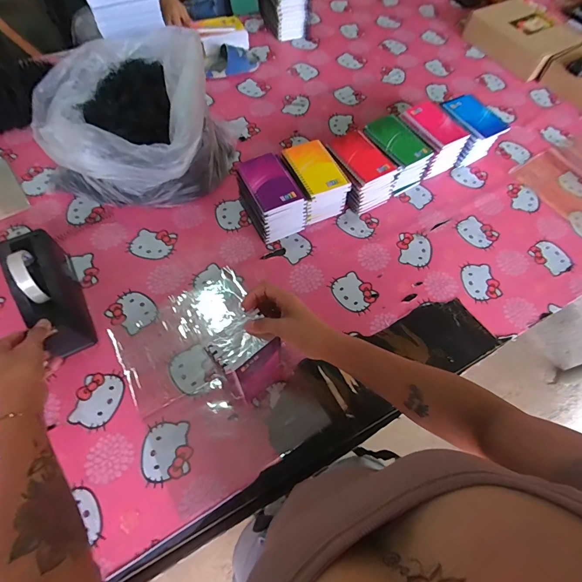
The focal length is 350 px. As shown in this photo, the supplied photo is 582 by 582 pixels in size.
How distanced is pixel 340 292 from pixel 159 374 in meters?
0.352

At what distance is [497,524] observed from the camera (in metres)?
0.212

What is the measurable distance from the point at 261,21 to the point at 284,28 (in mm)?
149

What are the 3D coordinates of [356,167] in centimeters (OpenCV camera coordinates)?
(12.9, -24.5, 68.7)

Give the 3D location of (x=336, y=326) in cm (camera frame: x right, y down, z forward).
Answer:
(8.4, 6.5, 63.7)

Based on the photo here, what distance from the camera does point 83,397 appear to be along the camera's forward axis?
0.550 metres

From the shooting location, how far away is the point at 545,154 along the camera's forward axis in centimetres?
91.2

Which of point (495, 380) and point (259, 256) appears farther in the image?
point (495, 380)

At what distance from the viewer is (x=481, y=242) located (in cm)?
75.0

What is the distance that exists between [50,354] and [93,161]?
0.339 meters

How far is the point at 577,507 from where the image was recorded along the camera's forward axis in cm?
20.4

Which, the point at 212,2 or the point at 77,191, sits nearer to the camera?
the point at 77,191

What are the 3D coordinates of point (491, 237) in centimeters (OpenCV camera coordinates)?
(43.6, -11.7, 75.3)

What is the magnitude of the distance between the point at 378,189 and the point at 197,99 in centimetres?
39.2

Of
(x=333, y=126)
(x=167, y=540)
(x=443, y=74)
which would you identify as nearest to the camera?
(x=167, y=540)

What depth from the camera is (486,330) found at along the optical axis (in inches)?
25.66

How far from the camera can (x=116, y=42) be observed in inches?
27.02

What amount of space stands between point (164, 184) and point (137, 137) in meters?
0.090

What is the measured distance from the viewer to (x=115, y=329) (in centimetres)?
60.2

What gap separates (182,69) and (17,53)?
193.3cm

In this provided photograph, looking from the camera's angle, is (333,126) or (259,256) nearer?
(259,256)

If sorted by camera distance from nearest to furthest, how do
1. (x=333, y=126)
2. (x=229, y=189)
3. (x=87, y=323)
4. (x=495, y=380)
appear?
(x=87, y=323) → (x=229, y=189) → (x=333, y=126) → (x=495, y=380)

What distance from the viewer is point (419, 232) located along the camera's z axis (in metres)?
0.745
